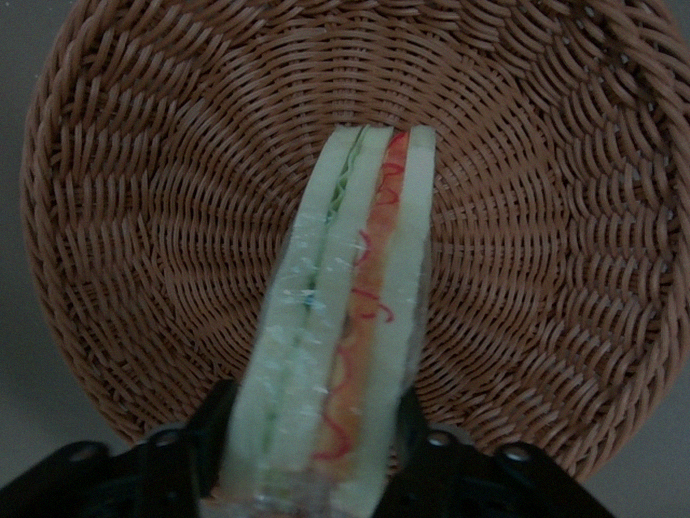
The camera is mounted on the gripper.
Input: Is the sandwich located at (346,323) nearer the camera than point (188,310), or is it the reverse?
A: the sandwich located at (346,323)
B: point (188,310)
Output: A
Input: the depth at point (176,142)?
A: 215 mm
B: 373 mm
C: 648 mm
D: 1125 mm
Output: A
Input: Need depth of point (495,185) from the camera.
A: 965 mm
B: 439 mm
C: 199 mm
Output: C
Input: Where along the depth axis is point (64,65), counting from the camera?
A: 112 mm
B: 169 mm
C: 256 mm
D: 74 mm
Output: B
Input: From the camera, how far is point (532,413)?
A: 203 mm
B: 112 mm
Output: A
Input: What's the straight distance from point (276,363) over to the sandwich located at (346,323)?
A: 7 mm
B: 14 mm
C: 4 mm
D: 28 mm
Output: D
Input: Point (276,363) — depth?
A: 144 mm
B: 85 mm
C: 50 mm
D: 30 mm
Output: A
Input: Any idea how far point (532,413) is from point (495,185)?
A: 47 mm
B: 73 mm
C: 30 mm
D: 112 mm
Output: D
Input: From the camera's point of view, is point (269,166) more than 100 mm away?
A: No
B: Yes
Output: B
